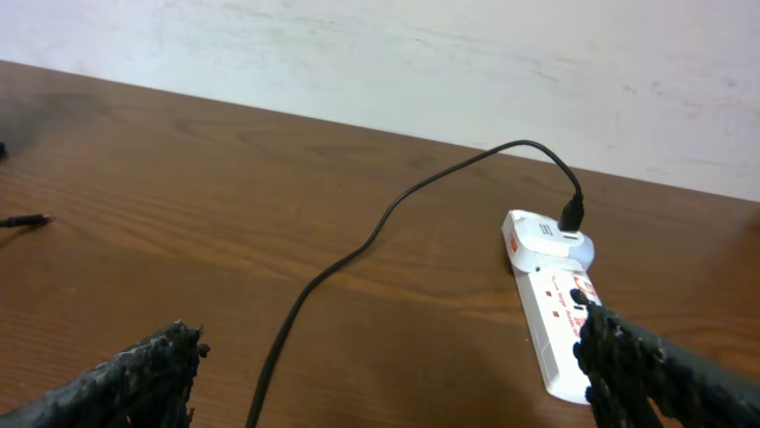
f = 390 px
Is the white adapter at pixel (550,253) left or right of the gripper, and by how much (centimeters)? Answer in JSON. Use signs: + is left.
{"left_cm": -14.6}

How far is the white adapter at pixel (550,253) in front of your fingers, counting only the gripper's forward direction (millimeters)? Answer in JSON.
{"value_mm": 211}

